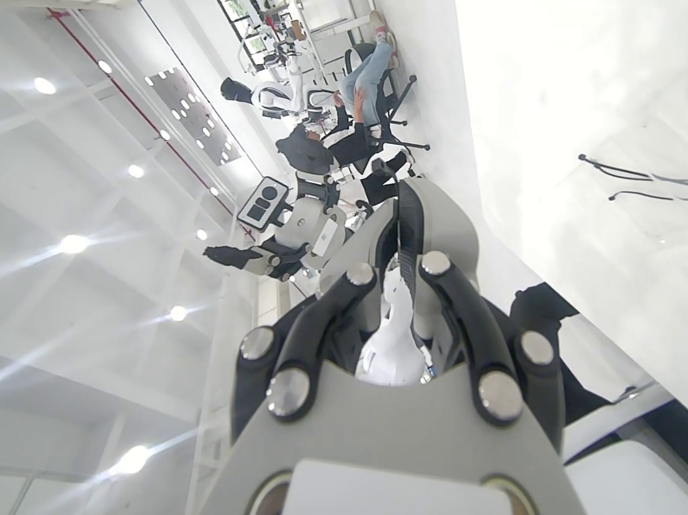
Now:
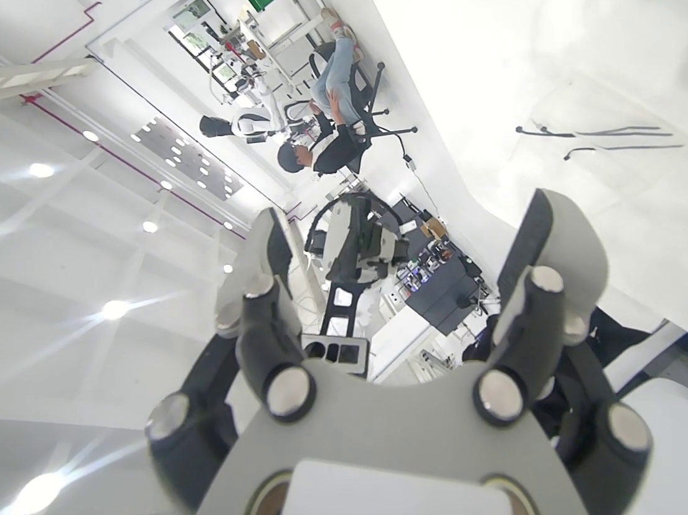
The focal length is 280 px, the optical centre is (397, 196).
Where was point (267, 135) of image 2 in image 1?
[281, 114]
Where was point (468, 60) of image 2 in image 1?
[538, 85]
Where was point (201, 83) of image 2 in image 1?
[230, 48]
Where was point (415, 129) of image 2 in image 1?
[428, 147]
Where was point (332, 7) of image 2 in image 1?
[382, 12]
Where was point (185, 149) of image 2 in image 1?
[194, 106]
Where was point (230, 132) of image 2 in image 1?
[248, 100]
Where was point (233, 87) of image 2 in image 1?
[261, 60]
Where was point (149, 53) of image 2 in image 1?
[188, 5]
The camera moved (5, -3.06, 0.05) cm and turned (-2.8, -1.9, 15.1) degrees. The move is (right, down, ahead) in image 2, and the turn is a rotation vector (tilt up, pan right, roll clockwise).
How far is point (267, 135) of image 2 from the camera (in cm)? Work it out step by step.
In image 1: (281, 114)
Lens distortion: small
With the camera's turn undone = (281, 114) rotated by (2.8, 1.9, -15.1) degrees = (271, 132)
Disparity in x = 271 - 267 = 4 px, too small to triangulate
Depth by eye ≈ 250.7 cm
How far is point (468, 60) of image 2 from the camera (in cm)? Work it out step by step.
In image 1: (538, 85)
Lens distortion: small
With the camera's turn undone = (538, 85) rotated by (2.8, 1.9, -15.1) degrees = (516, 31)
Disparity in x = 516 - 468 = 48 px
Pixels from centre = 516 - 397 = 119 px
Depth = (focal length * move right - pixels from centre * move ahead) / disparity = (280 * 5 - 119 * 0.05) / 48 = (1400 - 5.95) / 48 = 1394.05 / 48 = 29.0 cm
